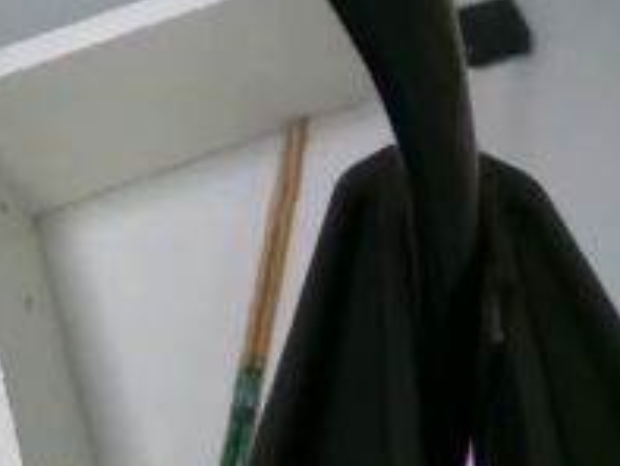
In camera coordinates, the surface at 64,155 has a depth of 23.9 in.
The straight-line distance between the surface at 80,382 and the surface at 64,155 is 5.2 in.
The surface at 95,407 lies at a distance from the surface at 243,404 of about 3.4 in.
